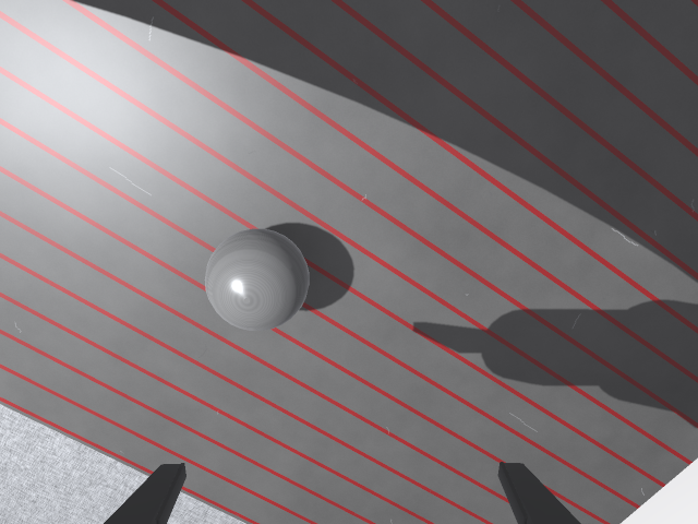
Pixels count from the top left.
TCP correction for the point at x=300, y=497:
Left: 3.3 cm and down: 16.8 cm.
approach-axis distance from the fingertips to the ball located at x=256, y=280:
8.9 cm.
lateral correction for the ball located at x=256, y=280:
Left.
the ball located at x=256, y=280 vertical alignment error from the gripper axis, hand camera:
Up: 3.2 cm.
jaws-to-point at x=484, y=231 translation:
Right: 8.5 cm, up: 4.1 cm and forward: 14.1 cm.
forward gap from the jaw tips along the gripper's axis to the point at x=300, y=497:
14.2 cm.
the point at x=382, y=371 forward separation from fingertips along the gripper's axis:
14.2 cm.
